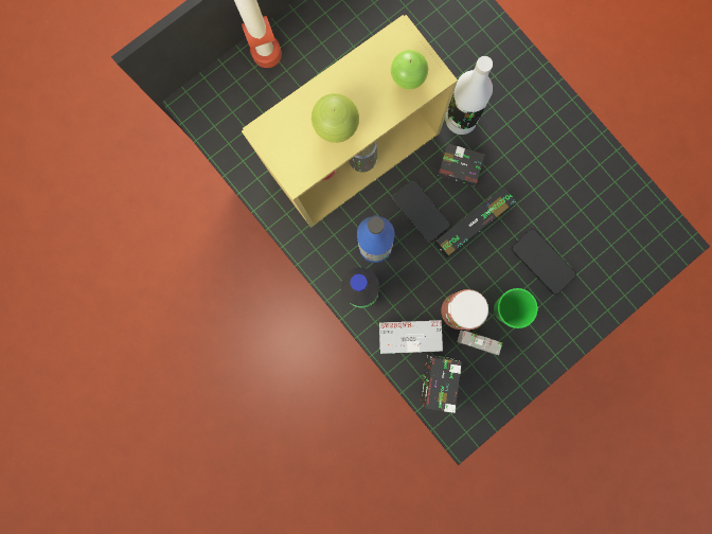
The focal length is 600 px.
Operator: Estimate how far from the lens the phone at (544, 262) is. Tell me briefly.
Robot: Estimated at 1.36 meters.
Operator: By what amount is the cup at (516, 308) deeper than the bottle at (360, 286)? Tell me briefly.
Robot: About 0.28 meters.
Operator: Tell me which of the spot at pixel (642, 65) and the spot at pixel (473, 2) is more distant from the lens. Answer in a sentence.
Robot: The spot at pixel (642, 65), it's more distant.
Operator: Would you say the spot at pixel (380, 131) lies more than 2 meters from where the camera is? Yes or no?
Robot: No
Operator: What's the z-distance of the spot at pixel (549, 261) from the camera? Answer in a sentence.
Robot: The depth is 1.36 meters.
